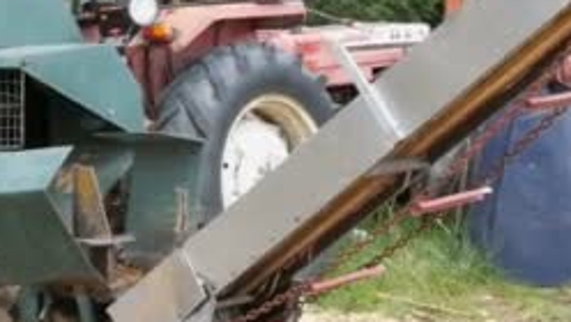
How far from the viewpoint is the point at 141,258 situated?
659 centimetres

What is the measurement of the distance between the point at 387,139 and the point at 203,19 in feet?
9.49

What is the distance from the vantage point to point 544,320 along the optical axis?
301 inches

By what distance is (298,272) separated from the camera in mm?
6098

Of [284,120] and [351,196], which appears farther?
[284,120]

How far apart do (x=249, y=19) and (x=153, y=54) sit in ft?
2.69

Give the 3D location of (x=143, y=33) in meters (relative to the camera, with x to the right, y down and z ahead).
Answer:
(-0.69, -0.62, 7.51)

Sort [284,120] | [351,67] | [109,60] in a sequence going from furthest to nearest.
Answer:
[284,120], [109,60], [351,67]

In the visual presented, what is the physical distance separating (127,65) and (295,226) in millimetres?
2122

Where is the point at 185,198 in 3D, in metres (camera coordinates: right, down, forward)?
(-0.43, 0.16, 6.61)

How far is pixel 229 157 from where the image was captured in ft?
24.8

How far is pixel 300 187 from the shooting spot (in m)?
5.50

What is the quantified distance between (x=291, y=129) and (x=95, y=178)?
72.5 inches

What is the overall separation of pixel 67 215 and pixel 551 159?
3758mm

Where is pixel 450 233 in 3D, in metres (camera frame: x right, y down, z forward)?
(0.96, 0.43, 9.15)

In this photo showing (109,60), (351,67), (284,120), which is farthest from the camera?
(284,120)

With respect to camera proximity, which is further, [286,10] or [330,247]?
[286,10]

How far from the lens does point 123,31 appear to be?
7885mm

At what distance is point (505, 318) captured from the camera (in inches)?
304

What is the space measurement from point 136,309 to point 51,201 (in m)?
0.55

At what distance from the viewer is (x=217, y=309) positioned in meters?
5.89

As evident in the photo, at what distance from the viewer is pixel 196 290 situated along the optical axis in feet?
18.9
